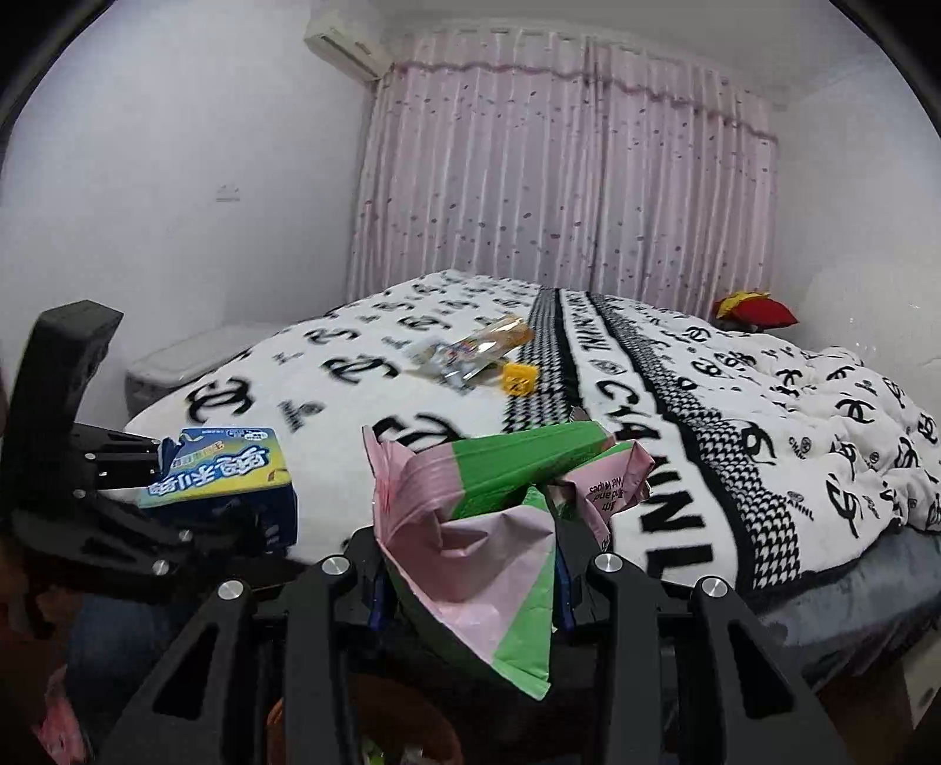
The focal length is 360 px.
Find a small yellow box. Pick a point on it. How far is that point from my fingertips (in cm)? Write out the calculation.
Where the fingertips would meet: at (476, 508), depth ≈ 12.9 cm
Small yellow box: at (517, 381), depth ≈ 47.4 cm
Ahead = object depth - fingertip depth = 47.4 - 12.9 = 34.5 cm
Right of the fingertips ≈ 5.7 cm
Down from the fingertips ≈ -7.3 cm
Total distance = √(ahead² + right² + down²) = √(34.5² + 5.7² + (-7.3)²) = 35.7 cm
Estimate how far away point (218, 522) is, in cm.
14.0
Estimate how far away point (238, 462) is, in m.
0.157
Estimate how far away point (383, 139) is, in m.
2.031
